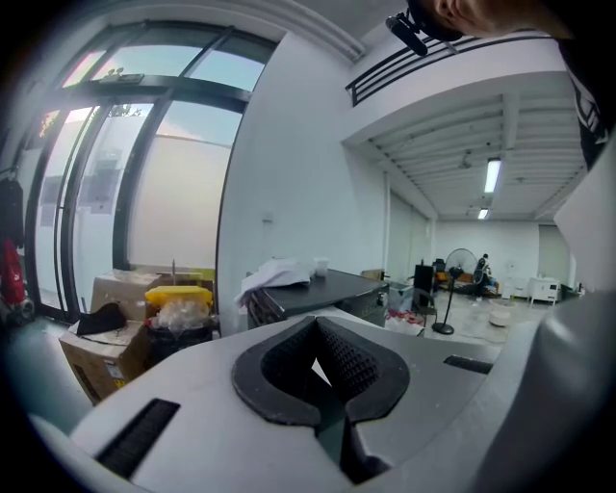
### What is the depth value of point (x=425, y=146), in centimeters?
162.8 centimeters

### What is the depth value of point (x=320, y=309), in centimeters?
42.1 centimeters

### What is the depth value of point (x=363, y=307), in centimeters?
52.8 centimeters

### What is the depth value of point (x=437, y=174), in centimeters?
224.9 centimeters

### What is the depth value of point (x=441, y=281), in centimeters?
409.6 centimeters

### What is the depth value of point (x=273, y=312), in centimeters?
40.6 centimeters

